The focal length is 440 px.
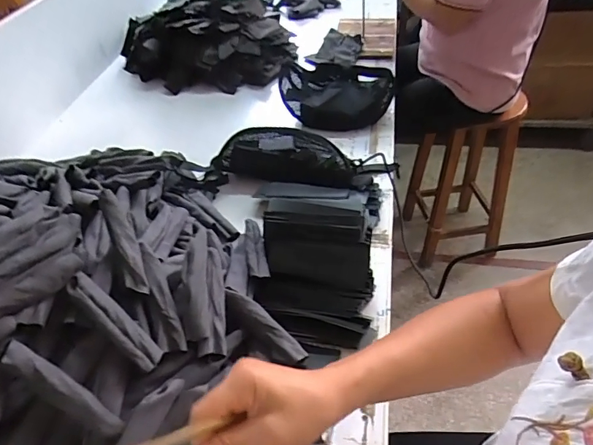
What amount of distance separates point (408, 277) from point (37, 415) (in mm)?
1391

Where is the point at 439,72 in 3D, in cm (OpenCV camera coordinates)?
(38.2, -40.0, 116.9)

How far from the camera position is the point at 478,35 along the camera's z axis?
1.088m

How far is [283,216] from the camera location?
70.2 centimetres

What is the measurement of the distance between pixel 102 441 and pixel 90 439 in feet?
0.043

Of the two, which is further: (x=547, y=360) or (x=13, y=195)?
(x=13, y=195)

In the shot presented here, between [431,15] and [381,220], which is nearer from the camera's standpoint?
[381,220]

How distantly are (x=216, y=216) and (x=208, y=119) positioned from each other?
0.596m

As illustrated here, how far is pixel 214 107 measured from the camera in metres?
1.258

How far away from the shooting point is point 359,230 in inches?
26.29

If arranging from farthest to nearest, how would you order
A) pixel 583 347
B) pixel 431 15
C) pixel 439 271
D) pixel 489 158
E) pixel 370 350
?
pixel 489 158
pixel 439 271
pixel 431 15
pixel 370 350
pixel 583 347

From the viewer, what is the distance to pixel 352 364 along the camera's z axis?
370 millimetres

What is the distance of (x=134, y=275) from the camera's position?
550 mm

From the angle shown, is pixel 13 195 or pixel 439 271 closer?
pixel 13 195

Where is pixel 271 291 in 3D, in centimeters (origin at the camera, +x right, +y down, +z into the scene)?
(-3.6, 10.2, 64.5)

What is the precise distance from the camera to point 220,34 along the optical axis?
118.4cm

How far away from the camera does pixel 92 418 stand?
47.7cm

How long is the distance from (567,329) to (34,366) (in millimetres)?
506

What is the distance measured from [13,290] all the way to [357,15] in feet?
4.872

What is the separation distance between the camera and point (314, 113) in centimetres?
101.1

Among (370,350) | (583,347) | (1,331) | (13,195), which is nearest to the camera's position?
(583,347)

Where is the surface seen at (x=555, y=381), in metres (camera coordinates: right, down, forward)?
(0.171, 0.105, 0.291)

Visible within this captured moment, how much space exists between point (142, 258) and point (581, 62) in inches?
74.29
